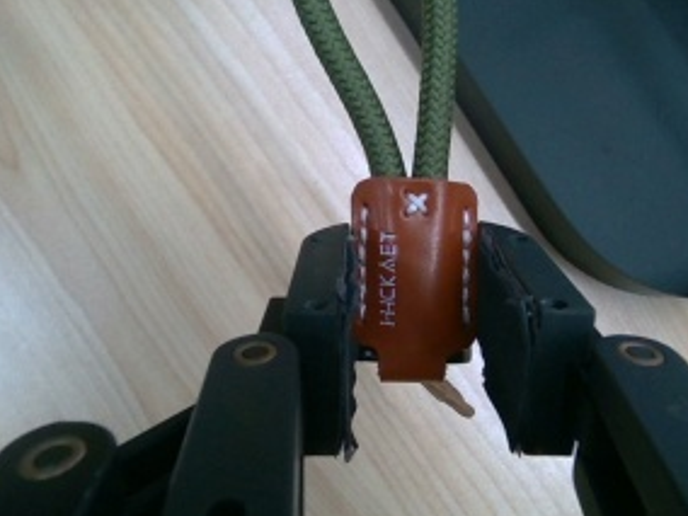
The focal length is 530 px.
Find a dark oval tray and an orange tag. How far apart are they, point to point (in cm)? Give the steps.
Dark oval tray: at (660, 98), depth ~ 25.7 cm
Orange tag: at (415, 214), depth ~ 9.4 cm
Gap in the image plane ~ 14.9 cm
Depth gap = 25.7 - 9.4 = 16.3 cm
Straight-line distance = sqrt(gap in the image plane**2 + depth gap**2) = sqrt(14.9**2 + 16.3**2) = 22.1 cm
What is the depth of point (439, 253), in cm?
9.4
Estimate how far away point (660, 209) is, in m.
0.250
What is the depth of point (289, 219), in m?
0.236
